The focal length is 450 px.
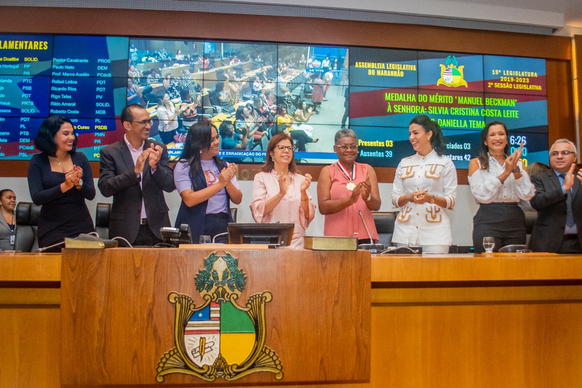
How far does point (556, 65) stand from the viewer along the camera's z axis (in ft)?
17.0

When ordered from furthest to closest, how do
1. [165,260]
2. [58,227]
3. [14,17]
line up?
[14,17], [58,227], [165,260]

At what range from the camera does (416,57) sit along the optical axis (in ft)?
16.1

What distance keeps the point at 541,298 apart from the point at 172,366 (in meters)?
1.23

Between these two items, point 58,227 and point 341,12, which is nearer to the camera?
point 58,227

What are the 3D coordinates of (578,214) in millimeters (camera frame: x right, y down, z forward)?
(1698, 118, 2641)

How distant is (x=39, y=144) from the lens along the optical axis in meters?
2.59

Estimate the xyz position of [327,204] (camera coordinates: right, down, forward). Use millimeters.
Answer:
(230, 69, 2850)

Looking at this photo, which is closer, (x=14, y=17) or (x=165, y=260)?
(x=165, y=260)

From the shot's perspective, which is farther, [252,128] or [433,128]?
[252,128]

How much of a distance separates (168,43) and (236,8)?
81 centimetres

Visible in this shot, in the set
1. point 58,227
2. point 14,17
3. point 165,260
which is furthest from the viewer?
point 14,17

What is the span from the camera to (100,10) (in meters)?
4.63

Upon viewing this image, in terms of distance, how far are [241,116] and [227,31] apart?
89 centimetres

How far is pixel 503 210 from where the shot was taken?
268 cm

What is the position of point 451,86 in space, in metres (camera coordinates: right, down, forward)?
(1.75, -1.17, 4.91)

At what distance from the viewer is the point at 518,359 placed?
1497mm

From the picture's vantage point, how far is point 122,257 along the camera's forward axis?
1264 mm

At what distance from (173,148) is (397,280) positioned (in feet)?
11.6

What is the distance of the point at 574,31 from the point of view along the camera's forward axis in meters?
5.32

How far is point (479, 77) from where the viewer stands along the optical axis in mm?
4973

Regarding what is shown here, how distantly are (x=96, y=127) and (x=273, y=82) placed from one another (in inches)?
71.3

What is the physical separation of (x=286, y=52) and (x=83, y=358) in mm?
4031
